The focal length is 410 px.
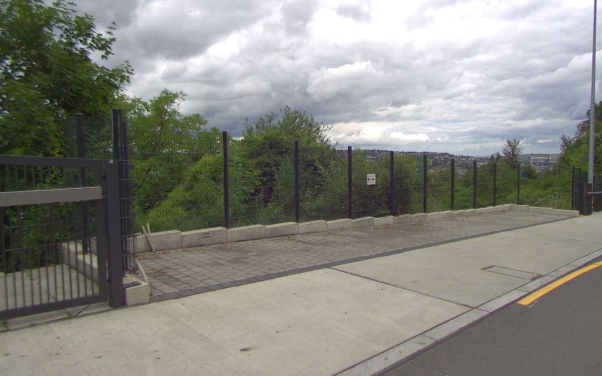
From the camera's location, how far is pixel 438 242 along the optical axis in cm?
903

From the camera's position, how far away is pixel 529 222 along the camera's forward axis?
1370cm

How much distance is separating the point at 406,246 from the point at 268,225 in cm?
308

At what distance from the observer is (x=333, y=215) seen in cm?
1121

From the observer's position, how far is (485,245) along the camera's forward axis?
29.2 feet

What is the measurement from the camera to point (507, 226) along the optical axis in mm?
12310

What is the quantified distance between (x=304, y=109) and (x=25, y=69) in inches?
675

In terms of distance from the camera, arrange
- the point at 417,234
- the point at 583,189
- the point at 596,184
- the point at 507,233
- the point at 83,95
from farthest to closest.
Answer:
the point at 596,184 > the point at 583,189 > the point at 507,233 > the point at 417,234 > the point at 83,95

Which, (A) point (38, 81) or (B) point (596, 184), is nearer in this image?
(A) point (38, 81)

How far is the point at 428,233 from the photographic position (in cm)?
1054

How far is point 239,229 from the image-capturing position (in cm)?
880

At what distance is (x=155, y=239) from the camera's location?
7509 millimetres

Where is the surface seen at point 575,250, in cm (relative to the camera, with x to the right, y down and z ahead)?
(586, 129, 868)

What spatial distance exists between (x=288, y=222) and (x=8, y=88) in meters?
5.95

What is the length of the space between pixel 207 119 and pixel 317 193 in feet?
36.4

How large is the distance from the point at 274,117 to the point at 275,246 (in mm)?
17665

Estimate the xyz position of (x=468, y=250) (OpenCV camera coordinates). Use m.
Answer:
(3.42, 1.22, 8.30)

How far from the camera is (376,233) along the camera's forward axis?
400 inches

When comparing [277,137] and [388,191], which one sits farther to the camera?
[277,137]

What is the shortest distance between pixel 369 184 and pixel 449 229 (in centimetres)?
293

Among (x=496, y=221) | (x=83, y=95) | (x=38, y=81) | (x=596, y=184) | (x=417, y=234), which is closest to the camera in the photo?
(x=38, y=81)

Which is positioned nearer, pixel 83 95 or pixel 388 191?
pixel 83 95

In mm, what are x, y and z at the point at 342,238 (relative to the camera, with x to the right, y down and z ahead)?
(939, 1101, 9200)
